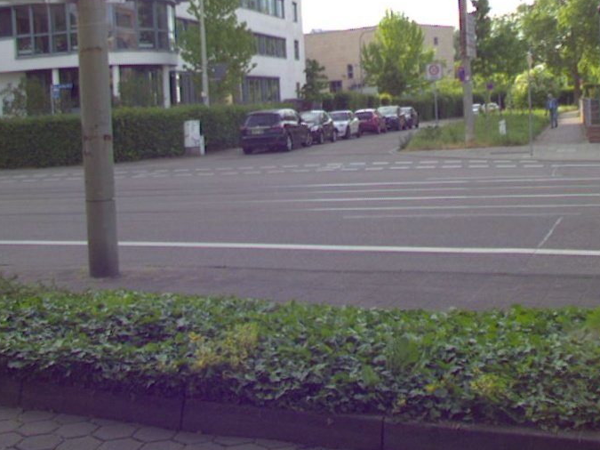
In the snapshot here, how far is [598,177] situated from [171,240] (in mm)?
10033

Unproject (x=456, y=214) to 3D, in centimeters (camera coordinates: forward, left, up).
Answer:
(1382, -240, 18)

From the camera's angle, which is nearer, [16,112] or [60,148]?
[60,148]

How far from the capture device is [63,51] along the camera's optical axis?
4310 cm

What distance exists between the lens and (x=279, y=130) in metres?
33.5

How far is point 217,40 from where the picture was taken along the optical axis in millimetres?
40529

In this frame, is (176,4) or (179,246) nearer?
(179,246)

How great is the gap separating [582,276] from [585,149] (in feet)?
67.4

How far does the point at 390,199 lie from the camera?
1642 centimetres

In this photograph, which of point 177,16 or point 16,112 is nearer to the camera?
point 16,112

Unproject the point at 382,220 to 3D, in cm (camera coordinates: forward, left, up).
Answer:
(1360, -125, 8)

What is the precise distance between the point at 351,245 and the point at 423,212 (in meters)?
3.21

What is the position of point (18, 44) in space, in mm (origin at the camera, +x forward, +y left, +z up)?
(42858, 13944, 8655)

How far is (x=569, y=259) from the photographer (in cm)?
987

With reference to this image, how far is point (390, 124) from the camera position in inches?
2191

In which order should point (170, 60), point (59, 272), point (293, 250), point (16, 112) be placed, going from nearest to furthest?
point (59, 272) < point (293, 250) < point (16, 112) < point (170, 60)

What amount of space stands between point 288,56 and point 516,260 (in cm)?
6189

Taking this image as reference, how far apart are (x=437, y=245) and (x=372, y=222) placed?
230 centimetres

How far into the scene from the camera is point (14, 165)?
32442 mm

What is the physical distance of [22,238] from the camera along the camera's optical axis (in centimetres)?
1401

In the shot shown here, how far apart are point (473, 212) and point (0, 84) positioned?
33.8m

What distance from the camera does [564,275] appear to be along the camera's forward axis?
8503mm

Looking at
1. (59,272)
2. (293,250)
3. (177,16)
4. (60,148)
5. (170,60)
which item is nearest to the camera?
(59,272)
